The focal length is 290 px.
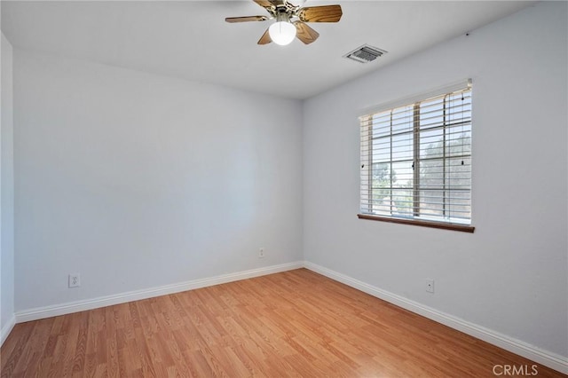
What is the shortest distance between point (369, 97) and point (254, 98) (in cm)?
157

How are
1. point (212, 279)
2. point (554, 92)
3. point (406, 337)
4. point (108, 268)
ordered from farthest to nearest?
point (212, 279), point (108, 268), point (406, 337), point (554, 92)

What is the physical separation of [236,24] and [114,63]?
5.11ft

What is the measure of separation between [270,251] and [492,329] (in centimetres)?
263

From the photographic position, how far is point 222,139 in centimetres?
371

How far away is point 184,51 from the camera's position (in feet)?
8.89

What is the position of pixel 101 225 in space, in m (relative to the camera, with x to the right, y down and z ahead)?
(-1.92, 0.39, 3.00)

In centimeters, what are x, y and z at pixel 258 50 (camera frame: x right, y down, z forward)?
(-24, -132, 271)

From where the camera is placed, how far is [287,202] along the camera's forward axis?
4289 millimetres

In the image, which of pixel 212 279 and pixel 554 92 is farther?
pixel 212 279

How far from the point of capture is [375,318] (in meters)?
2.71

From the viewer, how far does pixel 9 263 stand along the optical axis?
2492 mm

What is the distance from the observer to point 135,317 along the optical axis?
2.76 meters

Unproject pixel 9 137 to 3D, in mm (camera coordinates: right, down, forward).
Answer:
(-2410, -448, 2502)

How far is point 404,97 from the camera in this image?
291cm

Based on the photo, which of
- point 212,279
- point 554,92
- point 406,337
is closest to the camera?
point 554,92

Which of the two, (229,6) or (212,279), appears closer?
(229,6)

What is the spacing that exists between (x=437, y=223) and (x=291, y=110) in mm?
2615

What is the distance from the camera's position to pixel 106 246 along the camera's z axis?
9.93 feet

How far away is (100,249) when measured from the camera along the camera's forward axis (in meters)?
3.00

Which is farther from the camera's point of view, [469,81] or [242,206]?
[242,206]

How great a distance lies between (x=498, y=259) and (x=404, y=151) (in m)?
1.28

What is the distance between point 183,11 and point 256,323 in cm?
265
